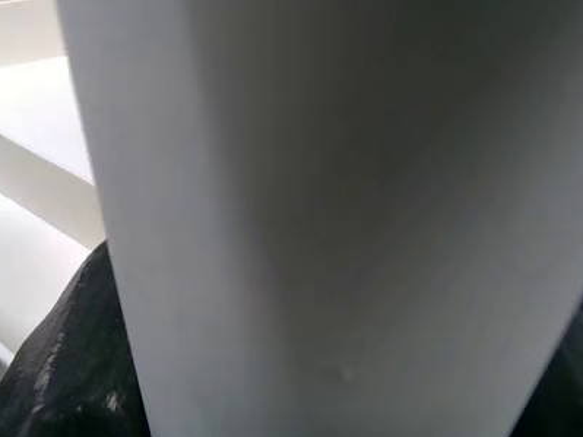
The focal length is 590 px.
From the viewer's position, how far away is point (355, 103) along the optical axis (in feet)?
0.16

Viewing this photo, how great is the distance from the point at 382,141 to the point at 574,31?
0.055ft

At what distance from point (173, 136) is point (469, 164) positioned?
0.03 meters

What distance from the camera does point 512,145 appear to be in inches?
2.05

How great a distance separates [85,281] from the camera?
0.218 feet

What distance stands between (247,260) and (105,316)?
0.02 metres

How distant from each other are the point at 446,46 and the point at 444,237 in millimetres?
18

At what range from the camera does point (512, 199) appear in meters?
0.06

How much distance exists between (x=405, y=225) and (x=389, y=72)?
15mm

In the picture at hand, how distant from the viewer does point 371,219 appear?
0.05 meters

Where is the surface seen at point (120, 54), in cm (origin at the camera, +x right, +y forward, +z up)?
(-1.6, 5.2, 1.5)

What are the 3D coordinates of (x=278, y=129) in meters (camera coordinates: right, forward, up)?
(-0.001, 0.049, 0.008)

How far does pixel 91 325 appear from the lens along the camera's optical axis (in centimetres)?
6.3

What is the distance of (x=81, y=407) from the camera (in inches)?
2.25

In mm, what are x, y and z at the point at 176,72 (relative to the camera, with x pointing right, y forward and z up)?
(-10, 50, 13)

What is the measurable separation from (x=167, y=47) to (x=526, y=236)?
0.04 m

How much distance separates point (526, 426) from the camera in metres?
0.06

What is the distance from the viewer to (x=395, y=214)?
0.05 m
